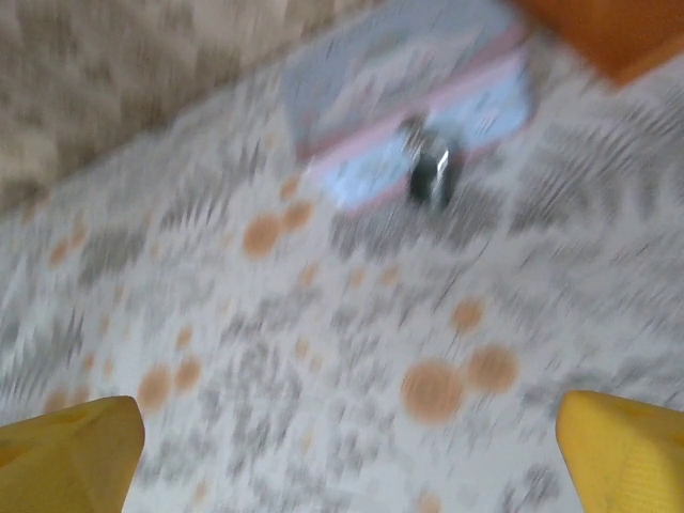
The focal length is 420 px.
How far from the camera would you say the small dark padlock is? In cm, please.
Looks like 30.7 cm.
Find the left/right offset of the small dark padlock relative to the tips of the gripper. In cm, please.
That's 6.7 cm to the right.
